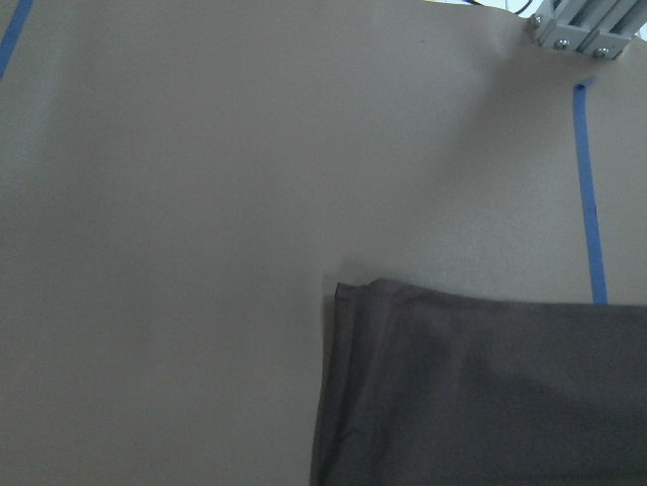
Question: how much deeper in the frame is the surface at 524,190 than the surface at 388,327
Answer in mm.
Answer: approximately 46 millimeters

Question: Which one's nearer, the surface at 116,325 or the surface at 345,154?
Answer: the surface at 116,325

